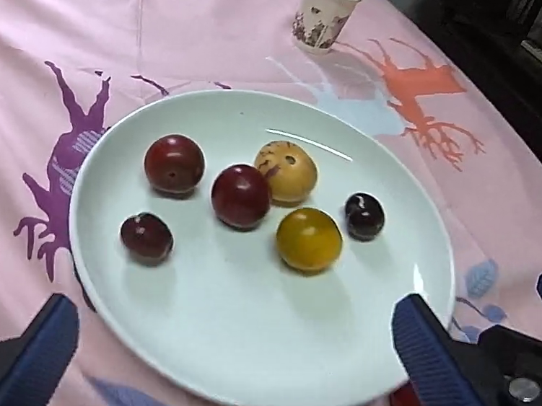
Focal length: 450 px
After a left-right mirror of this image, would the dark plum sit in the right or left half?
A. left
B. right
B
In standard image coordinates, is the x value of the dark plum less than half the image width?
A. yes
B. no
A
